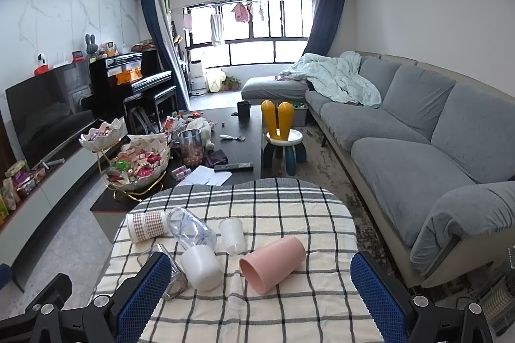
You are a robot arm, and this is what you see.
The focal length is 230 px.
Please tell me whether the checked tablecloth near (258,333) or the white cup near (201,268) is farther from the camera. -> the white cup
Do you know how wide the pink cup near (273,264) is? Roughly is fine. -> about 0.07 metres
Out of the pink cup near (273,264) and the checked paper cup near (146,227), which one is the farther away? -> the checked paper cup
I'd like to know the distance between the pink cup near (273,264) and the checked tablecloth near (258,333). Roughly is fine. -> about 0.12 metres
